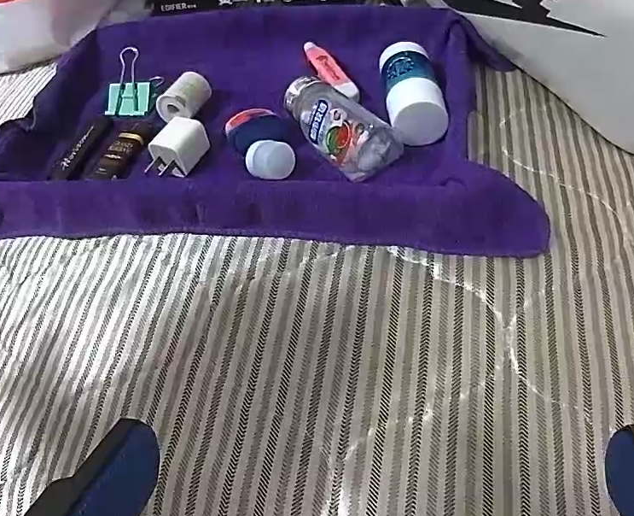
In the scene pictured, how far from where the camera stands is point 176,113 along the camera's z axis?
14.15 inches

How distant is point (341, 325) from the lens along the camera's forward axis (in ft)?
0.84

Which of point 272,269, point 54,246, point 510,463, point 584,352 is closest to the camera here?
point 510,463

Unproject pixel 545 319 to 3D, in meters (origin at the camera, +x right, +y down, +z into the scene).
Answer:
(0.113, 0.030, 0.242)

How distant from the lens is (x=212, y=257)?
0.29 m

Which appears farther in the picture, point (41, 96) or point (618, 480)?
point (41, 96)

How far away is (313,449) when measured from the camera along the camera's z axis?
0.22 meters

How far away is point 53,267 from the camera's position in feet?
1.01

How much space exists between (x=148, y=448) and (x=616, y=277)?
0.814ft

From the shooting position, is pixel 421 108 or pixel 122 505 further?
pixel 421 108

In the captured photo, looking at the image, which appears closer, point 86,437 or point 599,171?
point 86,437

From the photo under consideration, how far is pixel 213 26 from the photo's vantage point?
41.0cm

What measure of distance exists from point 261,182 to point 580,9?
0.722ft

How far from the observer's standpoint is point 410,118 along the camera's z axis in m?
0.30

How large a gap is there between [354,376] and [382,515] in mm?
67

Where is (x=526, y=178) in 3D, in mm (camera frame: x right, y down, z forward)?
(128, -49, 301)

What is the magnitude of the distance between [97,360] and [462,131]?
0.24 m

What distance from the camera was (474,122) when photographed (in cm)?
33.9

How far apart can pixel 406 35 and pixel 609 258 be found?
0.761ft

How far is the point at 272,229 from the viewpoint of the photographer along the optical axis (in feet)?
0.95

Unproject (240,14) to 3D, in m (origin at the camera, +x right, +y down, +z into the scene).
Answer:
(-0.069, -0.202, 0.403)

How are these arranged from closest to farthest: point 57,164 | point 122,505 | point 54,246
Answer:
point 122,505
point 54,246
point 57,164

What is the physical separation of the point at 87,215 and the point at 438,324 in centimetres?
21.7
